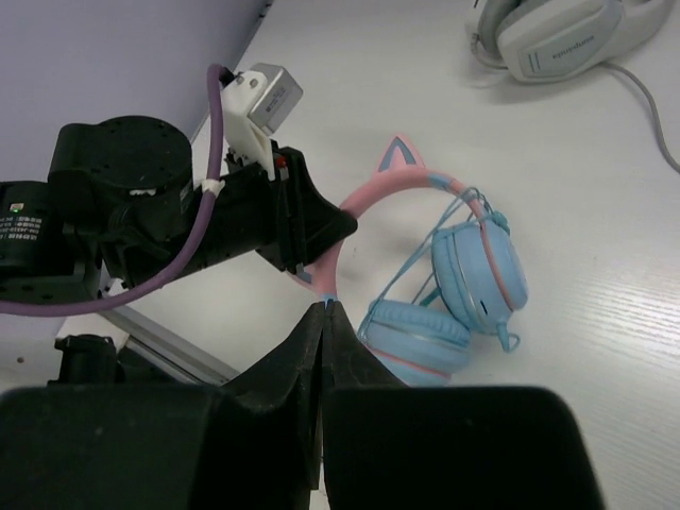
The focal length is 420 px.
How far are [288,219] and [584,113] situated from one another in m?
0.34

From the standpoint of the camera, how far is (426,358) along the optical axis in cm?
29.9

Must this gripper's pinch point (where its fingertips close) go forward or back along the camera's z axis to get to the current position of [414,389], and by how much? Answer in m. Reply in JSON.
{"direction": "back", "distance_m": 0.115}

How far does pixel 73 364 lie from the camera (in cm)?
44.6

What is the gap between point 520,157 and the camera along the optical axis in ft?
1.48

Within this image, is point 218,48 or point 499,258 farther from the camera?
point 218,48

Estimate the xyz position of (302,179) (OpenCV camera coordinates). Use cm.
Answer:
(-3.1, -6.1, 32.3)

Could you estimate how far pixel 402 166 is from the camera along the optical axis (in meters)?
0.37

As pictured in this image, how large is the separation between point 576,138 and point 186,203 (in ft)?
1.29

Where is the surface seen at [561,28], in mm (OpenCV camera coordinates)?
(213, -223, 402)

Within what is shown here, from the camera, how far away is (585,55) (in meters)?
0.42

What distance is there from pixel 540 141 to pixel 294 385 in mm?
457

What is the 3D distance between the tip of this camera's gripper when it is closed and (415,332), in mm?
169

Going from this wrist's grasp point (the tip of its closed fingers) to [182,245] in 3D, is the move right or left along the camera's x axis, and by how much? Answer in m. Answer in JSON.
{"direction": "left", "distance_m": 0.099}

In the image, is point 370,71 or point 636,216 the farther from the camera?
point 370,71

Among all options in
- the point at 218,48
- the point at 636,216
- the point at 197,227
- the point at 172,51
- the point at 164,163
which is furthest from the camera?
the point at 218,48

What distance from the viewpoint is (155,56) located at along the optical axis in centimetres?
75.1

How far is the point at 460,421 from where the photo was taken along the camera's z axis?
0.104 ft

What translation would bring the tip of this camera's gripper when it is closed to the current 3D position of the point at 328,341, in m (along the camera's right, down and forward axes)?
(0.002, 0.002, -0.044)

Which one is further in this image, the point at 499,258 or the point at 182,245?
the point at 499,258

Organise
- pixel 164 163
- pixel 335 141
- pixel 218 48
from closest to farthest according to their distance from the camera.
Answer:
pixel 164 163 < pixel 335 141 < pixel 218 48

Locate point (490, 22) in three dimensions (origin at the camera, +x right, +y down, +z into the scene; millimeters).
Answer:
(163, -258, 456)

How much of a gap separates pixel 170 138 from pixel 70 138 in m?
0.05

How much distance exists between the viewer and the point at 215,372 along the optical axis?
0.53m

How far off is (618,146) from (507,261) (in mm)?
223

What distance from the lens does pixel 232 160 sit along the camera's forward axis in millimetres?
334

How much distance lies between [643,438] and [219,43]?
2.991 ft
